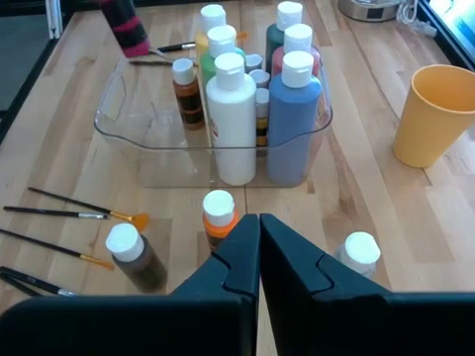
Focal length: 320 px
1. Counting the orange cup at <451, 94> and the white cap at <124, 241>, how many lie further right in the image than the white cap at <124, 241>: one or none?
one
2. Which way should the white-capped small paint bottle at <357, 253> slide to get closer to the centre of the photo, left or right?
left
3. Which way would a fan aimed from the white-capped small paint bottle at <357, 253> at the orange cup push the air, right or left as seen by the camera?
right
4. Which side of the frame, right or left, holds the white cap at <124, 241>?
left
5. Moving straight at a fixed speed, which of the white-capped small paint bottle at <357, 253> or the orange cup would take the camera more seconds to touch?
the orange cup
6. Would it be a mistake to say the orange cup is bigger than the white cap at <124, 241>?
no
